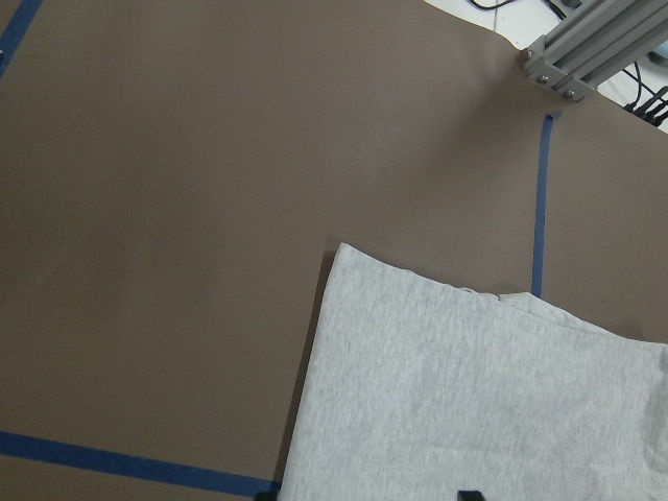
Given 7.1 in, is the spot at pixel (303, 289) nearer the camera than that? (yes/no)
no
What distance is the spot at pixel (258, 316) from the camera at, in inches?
11.7
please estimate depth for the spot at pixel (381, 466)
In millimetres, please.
302
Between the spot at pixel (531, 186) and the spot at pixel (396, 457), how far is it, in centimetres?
25.3
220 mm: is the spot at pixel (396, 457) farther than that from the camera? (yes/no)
yes
